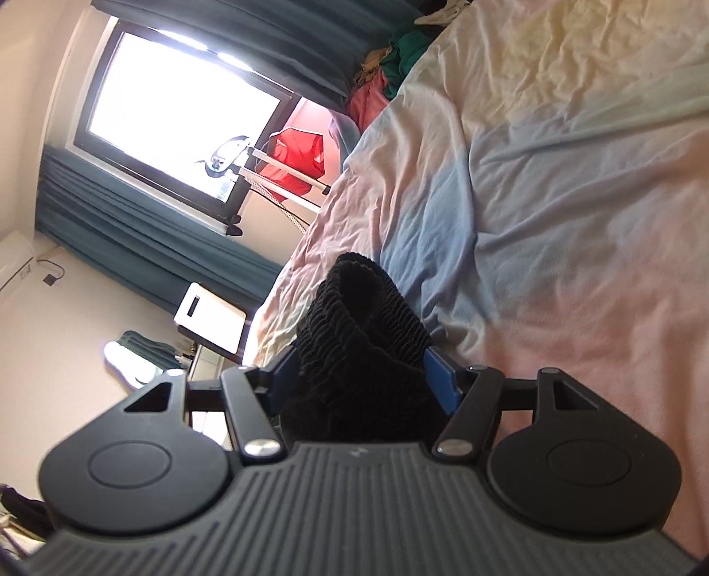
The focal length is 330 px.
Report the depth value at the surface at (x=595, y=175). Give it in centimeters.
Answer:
20cm
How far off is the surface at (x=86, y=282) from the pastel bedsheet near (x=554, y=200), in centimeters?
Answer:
255cm
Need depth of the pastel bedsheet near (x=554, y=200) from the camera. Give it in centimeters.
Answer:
23cm
